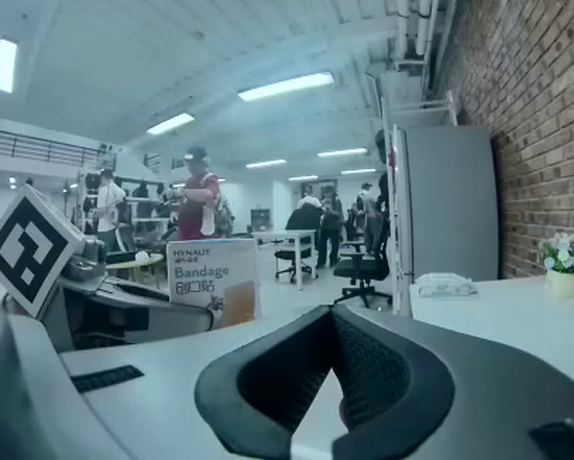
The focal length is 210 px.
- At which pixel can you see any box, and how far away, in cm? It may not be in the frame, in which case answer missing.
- (200, 277), 21 centimeters
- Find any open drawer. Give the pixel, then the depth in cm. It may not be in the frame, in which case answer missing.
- missing
